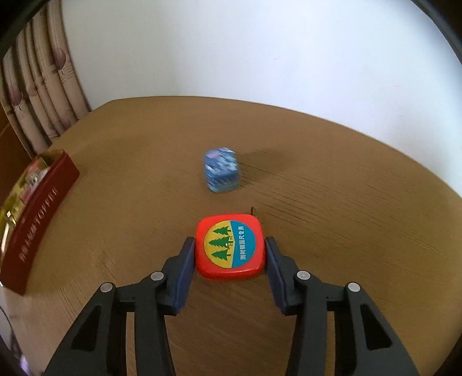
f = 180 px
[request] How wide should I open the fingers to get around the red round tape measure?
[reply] around 42 mm
